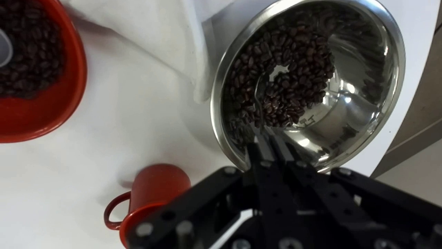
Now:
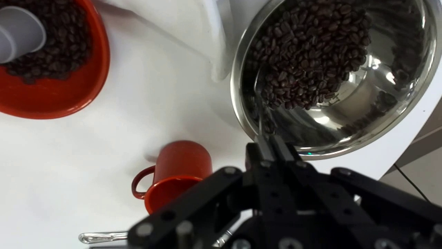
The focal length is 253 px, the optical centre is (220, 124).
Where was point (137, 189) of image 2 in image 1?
[111, 219]
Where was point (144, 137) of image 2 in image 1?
[117, 161]
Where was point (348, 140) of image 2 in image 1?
[326, 158]
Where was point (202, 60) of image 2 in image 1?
[183, 81]
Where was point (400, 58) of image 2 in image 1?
[367, 83]
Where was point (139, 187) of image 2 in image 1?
[113, 216]
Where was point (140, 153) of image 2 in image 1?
[114, 179]
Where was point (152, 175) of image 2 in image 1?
[127, 202]
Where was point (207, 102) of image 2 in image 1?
[187, 123]
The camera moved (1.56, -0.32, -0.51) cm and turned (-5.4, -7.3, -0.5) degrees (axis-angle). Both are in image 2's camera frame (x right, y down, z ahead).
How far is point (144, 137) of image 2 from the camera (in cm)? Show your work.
In image 1: (117, 161)
Lens distortion: small
Without the rotation = (117, 161) rotated by (5.4, 7.3, 0.5) degrees = (153, 135)
Shift in x = 153 - 144 = 9 px, too small to triangulate
Estimated depth ≈ 35.3 cm
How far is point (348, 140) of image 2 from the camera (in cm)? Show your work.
In image 1: (326, 158)
Lens distortion: small
Without the rotation = (326, 158) rotated by (5.4, 7.3, 0.5) degrees = (365, 136)
Shift in x = 365 - 348 = 17 px
Pixels from centre = 365 - 220 = 145 px
Depth = (focal length × move right - pixels from centre × move ahead) / shift = (253 × 1.56 - 145 × (-0.51)) / 17 = (394.68 - (-73.95)) / 17 = 468.63 / 17 = 27.6 cm
